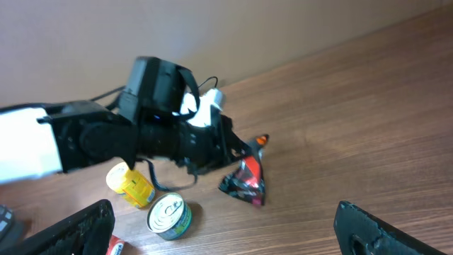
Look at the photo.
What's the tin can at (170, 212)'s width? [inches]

2.7 in.

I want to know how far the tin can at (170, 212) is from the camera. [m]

0.400 m.

